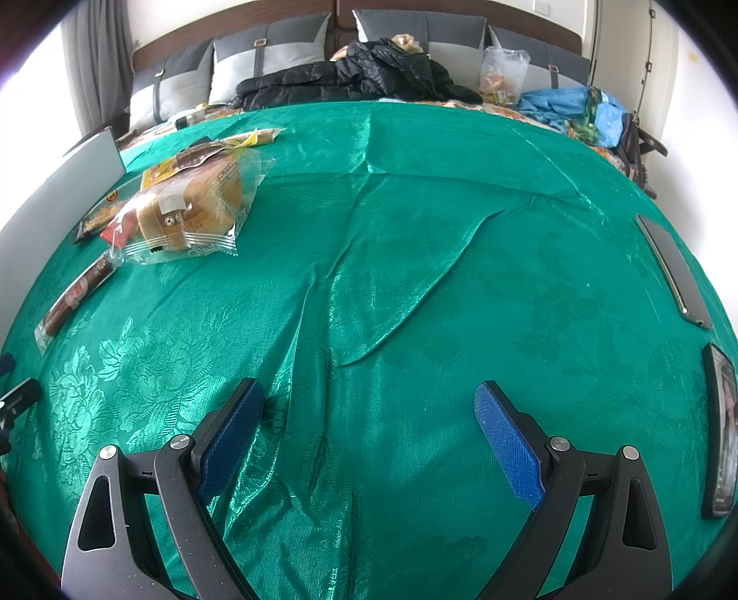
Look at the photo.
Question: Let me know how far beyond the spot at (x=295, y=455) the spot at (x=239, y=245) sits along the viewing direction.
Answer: 76 mm.

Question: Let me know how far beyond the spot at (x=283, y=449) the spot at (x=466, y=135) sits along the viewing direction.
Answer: 210 mm.

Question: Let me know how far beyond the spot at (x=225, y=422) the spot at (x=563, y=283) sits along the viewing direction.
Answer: 70 mm.

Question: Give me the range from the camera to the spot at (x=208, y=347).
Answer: 126 mm.

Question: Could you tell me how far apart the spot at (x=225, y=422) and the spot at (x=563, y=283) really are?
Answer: 192 mm.

